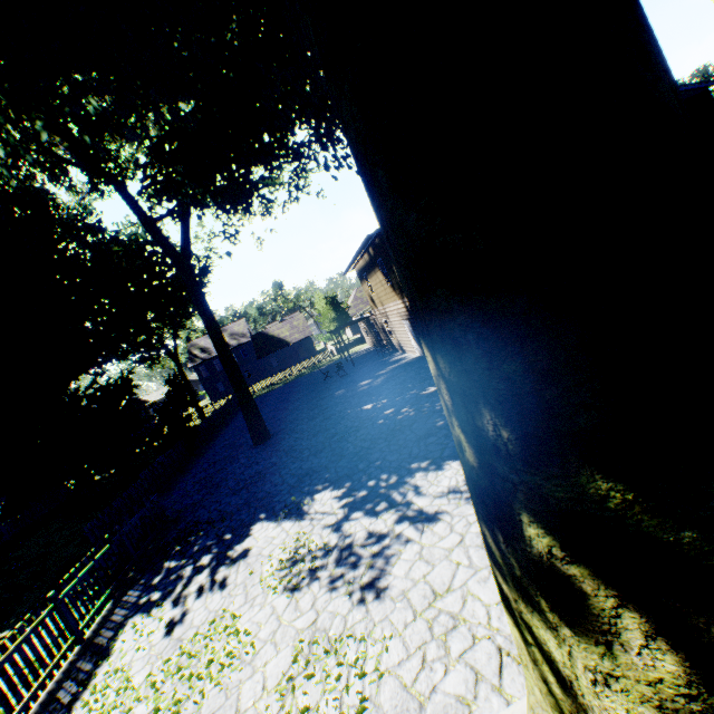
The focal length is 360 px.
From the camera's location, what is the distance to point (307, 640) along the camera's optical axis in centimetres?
502

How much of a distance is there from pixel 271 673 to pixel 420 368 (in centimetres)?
1420

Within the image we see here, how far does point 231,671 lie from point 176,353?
33852mm

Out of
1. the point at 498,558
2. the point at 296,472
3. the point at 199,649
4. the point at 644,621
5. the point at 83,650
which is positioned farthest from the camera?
the point at 296,472

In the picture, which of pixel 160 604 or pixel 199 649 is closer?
pixel 199 649

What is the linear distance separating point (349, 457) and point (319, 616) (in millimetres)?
5468

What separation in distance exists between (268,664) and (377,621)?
64.9 inches

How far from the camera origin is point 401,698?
12.4ft

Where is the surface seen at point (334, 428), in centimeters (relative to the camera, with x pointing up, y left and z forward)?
(-289, 92, 1433)

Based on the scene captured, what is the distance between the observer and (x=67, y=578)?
773 cm

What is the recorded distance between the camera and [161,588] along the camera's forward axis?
820 cm

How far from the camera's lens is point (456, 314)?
1.85 meters

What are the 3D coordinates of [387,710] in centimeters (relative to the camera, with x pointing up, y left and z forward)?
(-369, -32, 373)

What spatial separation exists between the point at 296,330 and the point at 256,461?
50874 mm

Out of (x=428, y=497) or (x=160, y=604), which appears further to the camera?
(x=160, y=604)

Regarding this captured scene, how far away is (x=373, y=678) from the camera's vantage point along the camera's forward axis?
4.06 m

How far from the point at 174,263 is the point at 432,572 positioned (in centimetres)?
1698

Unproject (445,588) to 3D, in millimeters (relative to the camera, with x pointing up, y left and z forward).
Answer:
(-3146, -1205, 4852)

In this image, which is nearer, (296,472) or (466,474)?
(466,474)

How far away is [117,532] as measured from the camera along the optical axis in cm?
964

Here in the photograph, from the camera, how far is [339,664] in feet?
14.6

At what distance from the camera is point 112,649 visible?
22.3ft

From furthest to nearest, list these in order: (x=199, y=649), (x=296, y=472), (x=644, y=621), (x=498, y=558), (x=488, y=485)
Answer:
(x=296, y=472) > (x=199, y=649) > (x=498, y=558) > (x=488, y=485) > (x=644, y=621)
